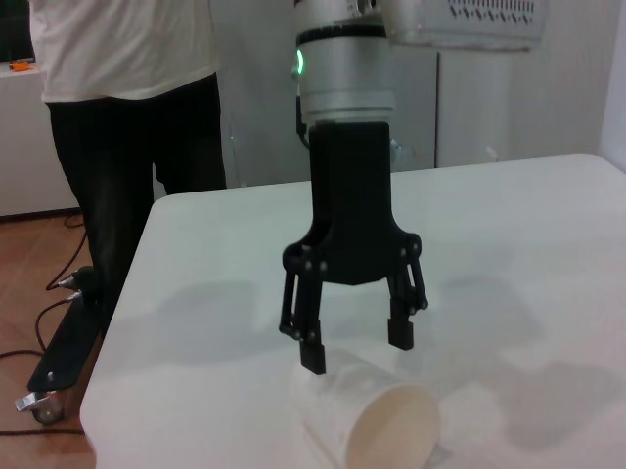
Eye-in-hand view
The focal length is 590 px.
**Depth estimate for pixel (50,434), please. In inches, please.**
56.3 in

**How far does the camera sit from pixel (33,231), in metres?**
2.281 m

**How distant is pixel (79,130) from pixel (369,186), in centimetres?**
94.3 cm

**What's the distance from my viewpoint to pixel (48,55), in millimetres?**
992 mm

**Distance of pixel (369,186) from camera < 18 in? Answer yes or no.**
Yes

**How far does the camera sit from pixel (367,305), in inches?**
21.1 in

